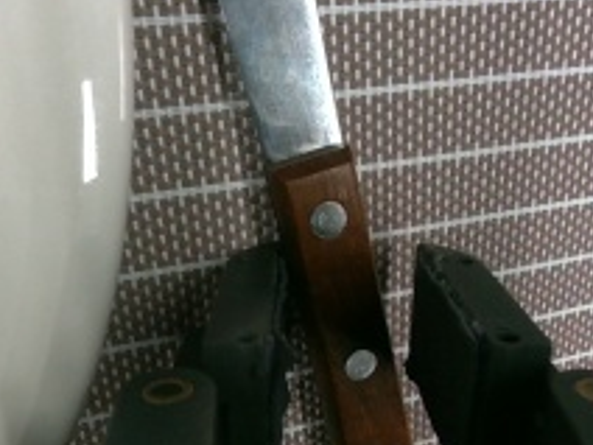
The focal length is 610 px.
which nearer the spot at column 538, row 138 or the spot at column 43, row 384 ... spot at column 43, row 384
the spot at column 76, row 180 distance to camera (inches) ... 2.3
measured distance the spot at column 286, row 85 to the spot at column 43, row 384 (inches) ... 1.9
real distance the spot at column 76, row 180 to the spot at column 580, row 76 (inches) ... 3.7
